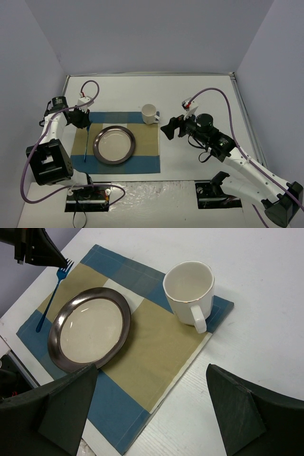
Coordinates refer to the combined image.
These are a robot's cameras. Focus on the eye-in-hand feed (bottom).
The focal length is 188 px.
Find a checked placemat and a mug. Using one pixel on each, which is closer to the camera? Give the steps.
Checked placemat: pixel (157, 352), depth ~ 39.2 cm
Mug: pixel (188, 287), depth ~ 35.2 cm
Compare the depths: 35.2 < 39.2
Answer: mug
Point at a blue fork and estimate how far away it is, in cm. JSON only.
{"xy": [52, 297], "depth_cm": 54.4}
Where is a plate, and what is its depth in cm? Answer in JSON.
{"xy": [90, 330], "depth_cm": 45.6}
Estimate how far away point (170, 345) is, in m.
0.39
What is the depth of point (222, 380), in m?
0.11
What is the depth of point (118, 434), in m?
0.35
